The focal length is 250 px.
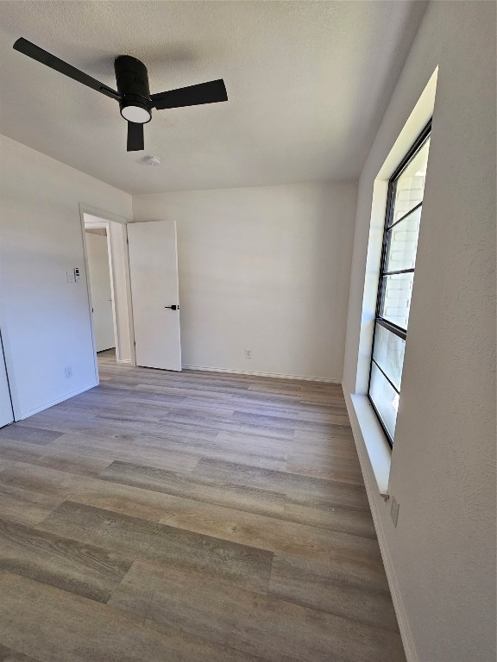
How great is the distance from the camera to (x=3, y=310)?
2.33 meters

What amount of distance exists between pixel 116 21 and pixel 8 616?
267 cm

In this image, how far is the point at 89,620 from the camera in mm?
1026

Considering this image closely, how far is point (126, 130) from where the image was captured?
207cm

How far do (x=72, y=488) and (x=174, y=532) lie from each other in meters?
0.81

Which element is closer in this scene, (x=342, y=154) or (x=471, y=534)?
(x=471, y=534)

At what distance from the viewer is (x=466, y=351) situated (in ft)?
2.28

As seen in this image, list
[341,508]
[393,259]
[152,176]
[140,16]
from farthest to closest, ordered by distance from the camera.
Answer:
1. [152,176]
2. [393,259]
3. [341,508]
4. [140,16]

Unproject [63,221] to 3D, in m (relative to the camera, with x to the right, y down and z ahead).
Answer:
(-2.04, -1.20, 2.79)

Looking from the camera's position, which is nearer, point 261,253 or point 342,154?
point 342,154

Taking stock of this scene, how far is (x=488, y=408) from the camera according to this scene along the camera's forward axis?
60 cm

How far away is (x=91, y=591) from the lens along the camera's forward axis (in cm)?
112

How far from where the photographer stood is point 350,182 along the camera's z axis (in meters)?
3.06

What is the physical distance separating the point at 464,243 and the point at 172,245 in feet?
11.2

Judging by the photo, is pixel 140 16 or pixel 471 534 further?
pixel 140 16

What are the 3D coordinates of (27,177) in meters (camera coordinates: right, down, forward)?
(-2.13, -1.47, 2.44)

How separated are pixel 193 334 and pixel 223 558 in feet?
9.64

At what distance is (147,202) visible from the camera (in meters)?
3.72

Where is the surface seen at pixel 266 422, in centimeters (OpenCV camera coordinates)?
(17, 90, 247)

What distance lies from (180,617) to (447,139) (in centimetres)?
207

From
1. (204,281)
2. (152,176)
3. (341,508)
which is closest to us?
(341,508)

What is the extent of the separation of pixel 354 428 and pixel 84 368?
315 centimetres

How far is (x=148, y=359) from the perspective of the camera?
3973 mm
